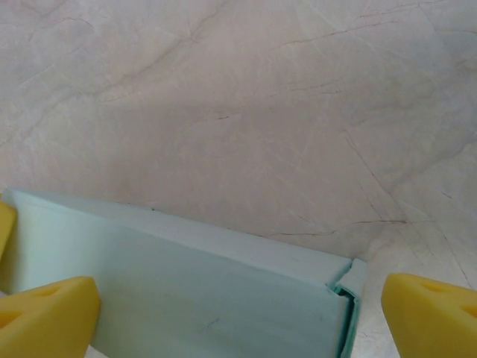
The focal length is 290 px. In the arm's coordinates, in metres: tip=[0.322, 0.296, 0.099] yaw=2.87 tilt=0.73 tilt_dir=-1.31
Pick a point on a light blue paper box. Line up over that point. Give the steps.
Light blue paper box: at (191, 289)
Going straight down, the gripper lands at: (239, 290)
Error right in the picture ≈ -0.010 m
Error up in the picture ≈ 0.002 m
Picture right, in the arm's axes = (cos(yaw), sin(yaw)) = (cos(2.87), sin(2.87)) = (-0.963, 0.268)
Picture up, in the arm's axes = (-sin(yaw), cos(yaw)) = (-0.268, -0.963)
Move = error right × picture right + error up × picture up = -0.010 × (-0.963, 0.268) + 0.002 × (-0.268, -0.963) = (0.009, -0.005) m
New position = tip + move = (0.322, 0.296) + (0.009, -0.005) = (0.331, 0.291) m
Distance to move = √(0.009² + (-0.005)²) = 0.010 m
Lined up already (within 0.02 m)? 0.010 < 0.02, so yes
